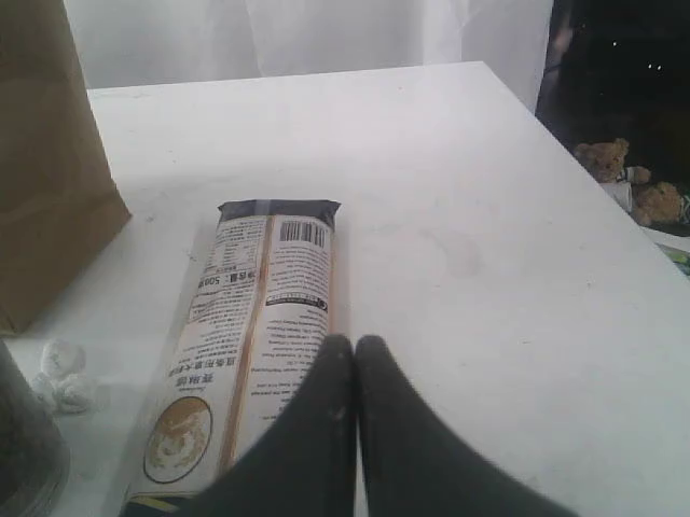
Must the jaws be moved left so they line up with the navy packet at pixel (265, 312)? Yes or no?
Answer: Yes.
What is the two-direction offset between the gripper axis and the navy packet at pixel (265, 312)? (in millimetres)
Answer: left by 47 and down by 70
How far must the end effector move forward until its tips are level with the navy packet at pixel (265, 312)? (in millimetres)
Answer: 170
